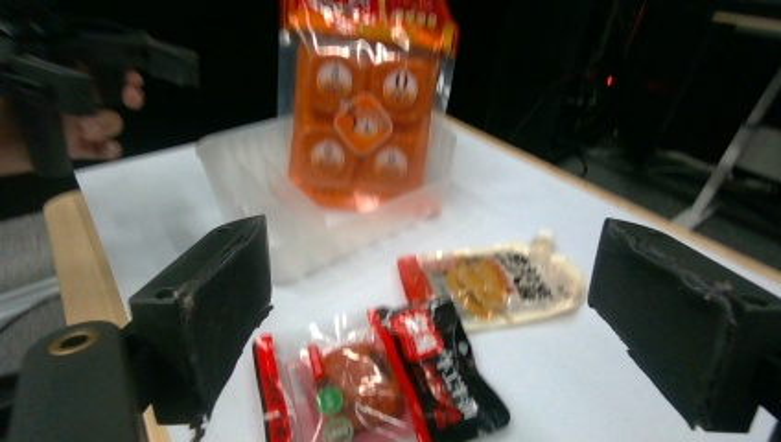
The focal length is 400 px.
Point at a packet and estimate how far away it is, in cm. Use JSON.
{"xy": [367, 50], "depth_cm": 40.5}
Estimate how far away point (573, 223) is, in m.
0.451
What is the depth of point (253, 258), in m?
0.083
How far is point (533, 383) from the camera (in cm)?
29.1
